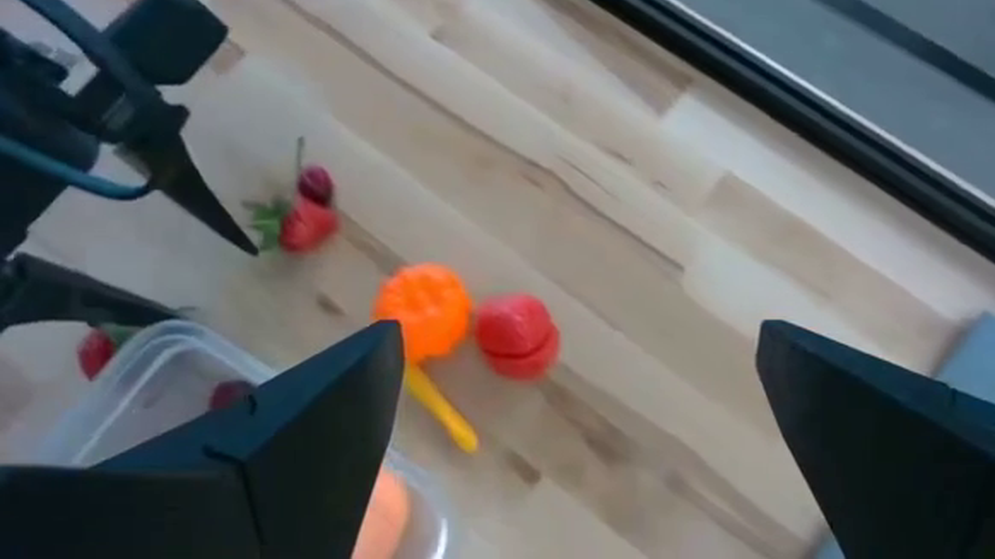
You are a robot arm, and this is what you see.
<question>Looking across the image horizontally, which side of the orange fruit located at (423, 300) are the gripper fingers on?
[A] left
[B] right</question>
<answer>[B] right</answer>
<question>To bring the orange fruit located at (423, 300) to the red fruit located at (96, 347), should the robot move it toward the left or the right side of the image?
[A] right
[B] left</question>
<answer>[B] left</answer>
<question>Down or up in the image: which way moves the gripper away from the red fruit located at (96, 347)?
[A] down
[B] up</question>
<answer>[B] up</answer>
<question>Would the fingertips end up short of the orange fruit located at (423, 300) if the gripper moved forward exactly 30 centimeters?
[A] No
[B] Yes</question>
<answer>[A] No</answer>
